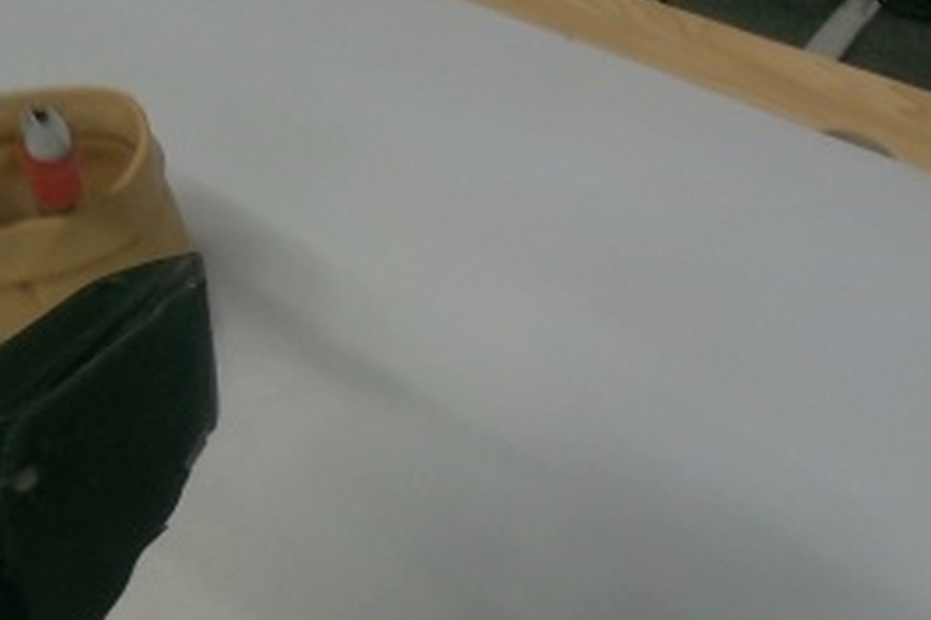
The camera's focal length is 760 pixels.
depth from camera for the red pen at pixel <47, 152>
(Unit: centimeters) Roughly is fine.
18
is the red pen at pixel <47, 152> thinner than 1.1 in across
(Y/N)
Y
